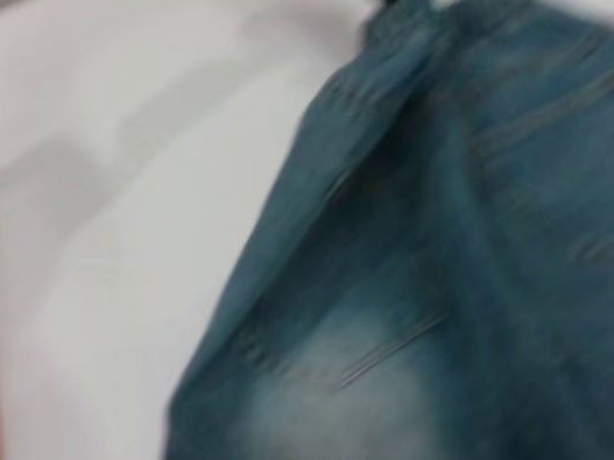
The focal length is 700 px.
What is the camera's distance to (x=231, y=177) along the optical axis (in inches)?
19.63

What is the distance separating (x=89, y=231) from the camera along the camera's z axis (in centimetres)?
49.6

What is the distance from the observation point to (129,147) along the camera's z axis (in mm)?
556

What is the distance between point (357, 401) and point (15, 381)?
20.3 centimetres

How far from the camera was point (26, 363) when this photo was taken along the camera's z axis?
1.391 feet

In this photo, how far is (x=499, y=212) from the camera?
1.338 ft

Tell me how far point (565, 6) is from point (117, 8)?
0.444 metres

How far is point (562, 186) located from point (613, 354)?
0.366 ft

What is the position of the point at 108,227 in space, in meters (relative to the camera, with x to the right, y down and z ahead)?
(-0.138, -0.002, 0.493)

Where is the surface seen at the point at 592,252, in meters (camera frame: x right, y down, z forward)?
(0.152, 0.012, 0.377)

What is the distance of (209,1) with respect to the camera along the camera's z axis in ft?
2.281

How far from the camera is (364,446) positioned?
343 millimetres

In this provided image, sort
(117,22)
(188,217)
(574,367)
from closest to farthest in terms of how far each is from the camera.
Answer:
(574,367) < (188,217) < (117,22)

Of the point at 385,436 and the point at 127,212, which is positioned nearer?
the point at 385,436

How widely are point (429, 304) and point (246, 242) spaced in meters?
0.119

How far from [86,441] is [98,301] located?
0.098 metres

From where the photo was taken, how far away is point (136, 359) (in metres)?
0.405

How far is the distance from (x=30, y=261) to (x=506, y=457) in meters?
0.333

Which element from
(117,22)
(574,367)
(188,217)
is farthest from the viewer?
(117,22)

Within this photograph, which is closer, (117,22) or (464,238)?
(464,238)

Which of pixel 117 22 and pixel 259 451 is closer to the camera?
pixel 259 451

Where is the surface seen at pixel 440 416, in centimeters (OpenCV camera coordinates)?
(6.5, 9.0, 34.6)

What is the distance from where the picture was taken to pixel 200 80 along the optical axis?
1.961 feet
